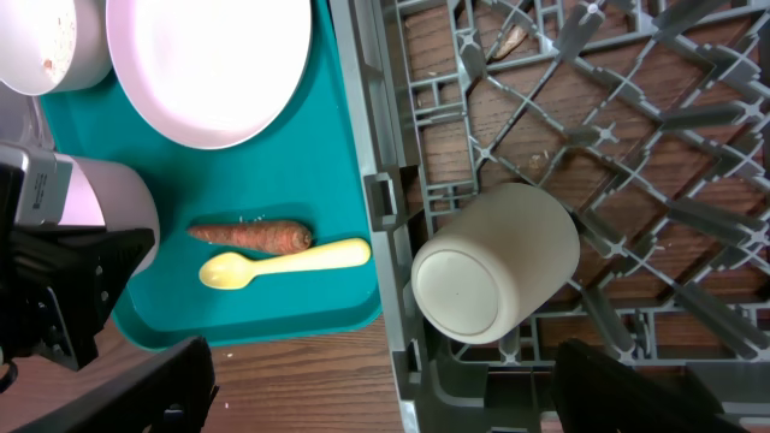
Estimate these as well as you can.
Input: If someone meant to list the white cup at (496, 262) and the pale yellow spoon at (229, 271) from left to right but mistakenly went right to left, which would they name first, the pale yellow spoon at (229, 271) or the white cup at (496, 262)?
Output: the white cup
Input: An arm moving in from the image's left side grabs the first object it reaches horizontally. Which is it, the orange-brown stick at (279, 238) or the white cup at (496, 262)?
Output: the orange-brown stick
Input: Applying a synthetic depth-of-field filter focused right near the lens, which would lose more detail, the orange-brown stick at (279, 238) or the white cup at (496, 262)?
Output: the orange-brown stick
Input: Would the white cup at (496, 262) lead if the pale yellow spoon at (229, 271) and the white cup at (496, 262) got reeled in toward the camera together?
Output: yes
